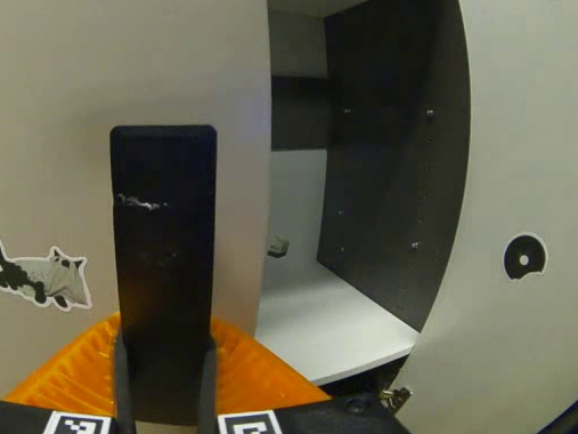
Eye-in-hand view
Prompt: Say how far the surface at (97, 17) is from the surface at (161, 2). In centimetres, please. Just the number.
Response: 2.6

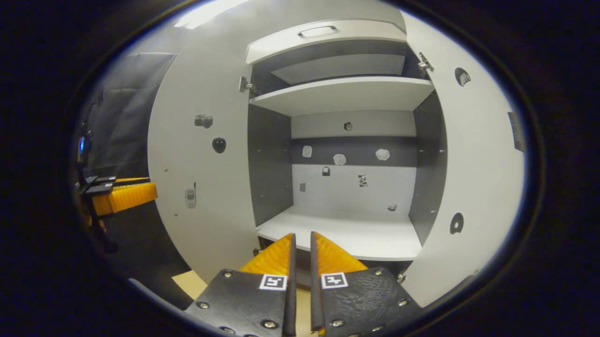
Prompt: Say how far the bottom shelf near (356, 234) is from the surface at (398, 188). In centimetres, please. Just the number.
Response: 24.6

